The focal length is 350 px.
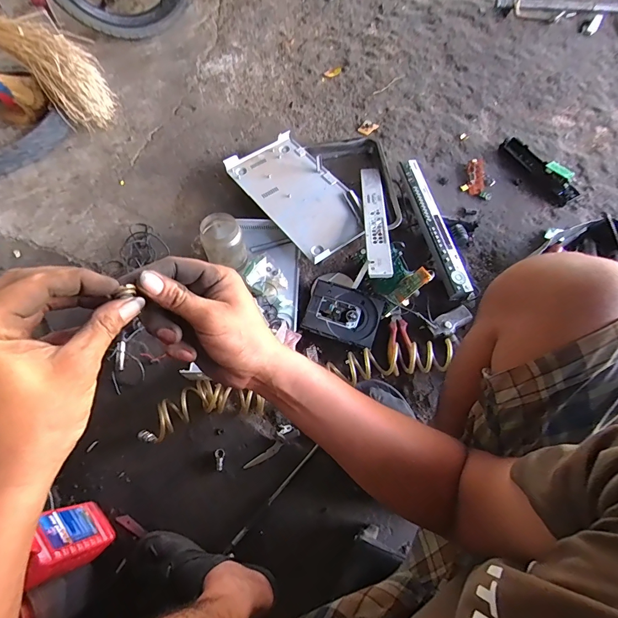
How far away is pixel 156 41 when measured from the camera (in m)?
1.362

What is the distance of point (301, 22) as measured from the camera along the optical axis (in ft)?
4.457

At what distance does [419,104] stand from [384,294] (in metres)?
0.736

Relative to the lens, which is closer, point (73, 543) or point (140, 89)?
point (73, 543)

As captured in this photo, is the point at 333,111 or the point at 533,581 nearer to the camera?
the point at 533,581

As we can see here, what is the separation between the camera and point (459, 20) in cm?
128.8

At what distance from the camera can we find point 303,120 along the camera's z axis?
1.161 m

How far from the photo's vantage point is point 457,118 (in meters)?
1.125

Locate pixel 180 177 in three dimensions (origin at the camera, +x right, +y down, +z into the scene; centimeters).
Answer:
(-39.8, -40.6, 108.6)

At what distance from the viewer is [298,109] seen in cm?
118.3

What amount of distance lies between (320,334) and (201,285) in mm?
542

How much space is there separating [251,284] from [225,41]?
1.087 m

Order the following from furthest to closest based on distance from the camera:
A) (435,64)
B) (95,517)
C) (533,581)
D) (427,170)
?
(435,64)
(427,170)
(95,517)
(533,581)

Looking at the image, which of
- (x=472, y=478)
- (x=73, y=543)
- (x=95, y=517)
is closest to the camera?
(x=472, y=478)

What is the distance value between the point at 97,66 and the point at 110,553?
1395 mm

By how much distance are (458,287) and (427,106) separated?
27.09 inches

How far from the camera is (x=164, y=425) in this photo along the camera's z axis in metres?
0.732

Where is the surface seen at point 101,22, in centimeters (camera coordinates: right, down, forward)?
(-75.5, -104.3, 128.3)

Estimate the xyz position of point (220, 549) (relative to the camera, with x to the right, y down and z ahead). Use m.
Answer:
(-0.175, 0.474, 0.694)

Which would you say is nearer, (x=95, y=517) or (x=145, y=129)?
(x=95, y=517)

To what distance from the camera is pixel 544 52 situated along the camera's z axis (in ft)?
3.933

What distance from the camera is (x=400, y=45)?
1265mm

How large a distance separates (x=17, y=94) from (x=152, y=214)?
617mm
